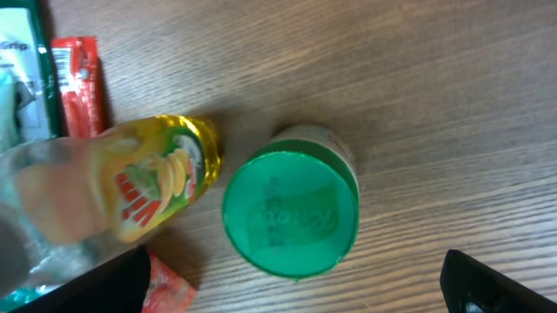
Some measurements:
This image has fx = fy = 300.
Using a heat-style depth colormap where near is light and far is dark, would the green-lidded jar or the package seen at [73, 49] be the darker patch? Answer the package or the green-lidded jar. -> The package
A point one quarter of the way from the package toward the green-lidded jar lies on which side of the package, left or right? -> Right
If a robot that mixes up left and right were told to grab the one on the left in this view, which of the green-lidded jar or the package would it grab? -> The green-lidded jar
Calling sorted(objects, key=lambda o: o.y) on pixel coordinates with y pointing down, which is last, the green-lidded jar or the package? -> The green-lidded jar
